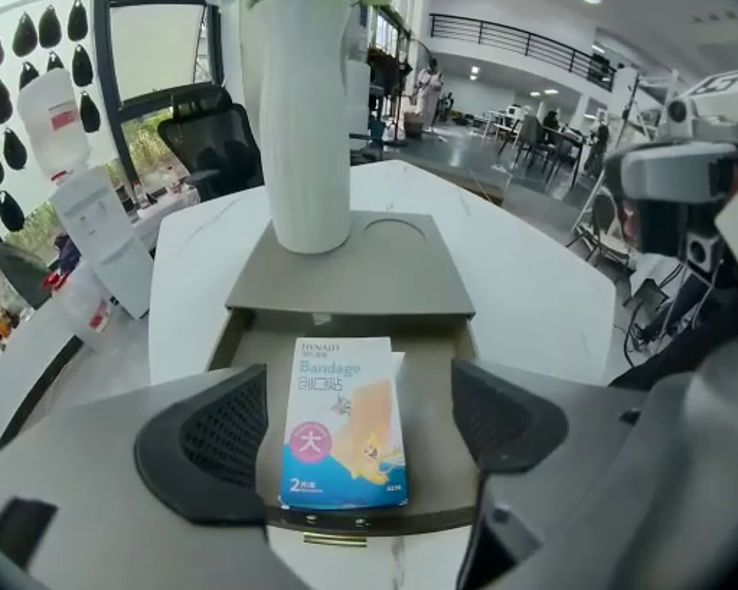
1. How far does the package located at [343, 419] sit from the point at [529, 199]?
293.4 centimetres
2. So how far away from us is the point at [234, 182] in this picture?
97.6 centimetres
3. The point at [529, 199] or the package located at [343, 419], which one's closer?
the package located at [343, 419]
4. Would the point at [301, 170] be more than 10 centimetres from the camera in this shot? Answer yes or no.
yes
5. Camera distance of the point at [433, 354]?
21.6 centimetres
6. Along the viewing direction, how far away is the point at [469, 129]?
447.4 centimetres
